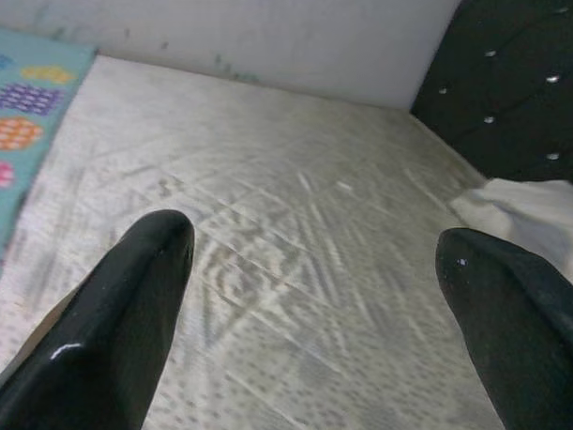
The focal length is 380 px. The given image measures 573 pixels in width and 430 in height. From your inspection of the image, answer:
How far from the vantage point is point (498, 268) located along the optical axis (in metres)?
0.077

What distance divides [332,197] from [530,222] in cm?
43.4

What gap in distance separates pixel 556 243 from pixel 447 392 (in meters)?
0.441

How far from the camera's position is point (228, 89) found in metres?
1.275

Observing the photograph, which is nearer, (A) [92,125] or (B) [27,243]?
(B) [27,243]

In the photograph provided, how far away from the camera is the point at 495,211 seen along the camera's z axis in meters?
0.885

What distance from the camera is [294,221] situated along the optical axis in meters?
0.776

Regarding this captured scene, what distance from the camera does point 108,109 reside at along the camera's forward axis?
946 mm

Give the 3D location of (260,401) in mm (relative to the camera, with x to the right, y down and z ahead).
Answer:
(-31, 225, 463)

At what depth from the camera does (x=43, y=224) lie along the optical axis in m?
0.598

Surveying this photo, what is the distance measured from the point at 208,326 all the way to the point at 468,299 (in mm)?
485

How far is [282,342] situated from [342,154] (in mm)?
686

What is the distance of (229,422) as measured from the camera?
0.434 meters

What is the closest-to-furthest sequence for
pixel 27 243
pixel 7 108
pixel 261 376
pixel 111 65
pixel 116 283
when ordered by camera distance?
pixel 116 283
pixel 261 376
pixel 27 243
pixel 7 108
pixel 111 65

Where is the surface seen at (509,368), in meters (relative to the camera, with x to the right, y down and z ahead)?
(0.042, 0.029, 0.071)

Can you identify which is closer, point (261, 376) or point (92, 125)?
point (261, 376)

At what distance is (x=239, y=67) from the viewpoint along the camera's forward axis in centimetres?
136.8

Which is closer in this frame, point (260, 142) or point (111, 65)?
point (260, 142)

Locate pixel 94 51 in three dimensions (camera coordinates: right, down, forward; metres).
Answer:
(-0.600, -0.512, 1.200)

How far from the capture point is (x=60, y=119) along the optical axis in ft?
2.771

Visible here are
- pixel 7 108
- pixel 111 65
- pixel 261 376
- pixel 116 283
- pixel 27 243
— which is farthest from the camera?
pixel 111 65

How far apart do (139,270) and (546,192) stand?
1.050 metres

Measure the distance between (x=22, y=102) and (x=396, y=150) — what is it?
102.0 cm
